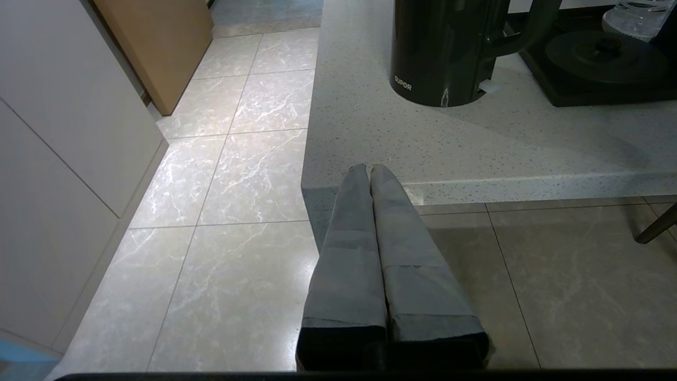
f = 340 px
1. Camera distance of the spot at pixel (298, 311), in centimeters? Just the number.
118.0
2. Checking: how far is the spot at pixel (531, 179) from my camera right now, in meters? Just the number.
0.367
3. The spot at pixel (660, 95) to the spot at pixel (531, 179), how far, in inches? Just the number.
8.7
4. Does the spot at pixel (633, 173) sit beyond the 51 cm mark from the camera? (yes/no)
no
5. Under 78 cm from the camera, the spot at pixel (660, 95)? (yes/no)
yes
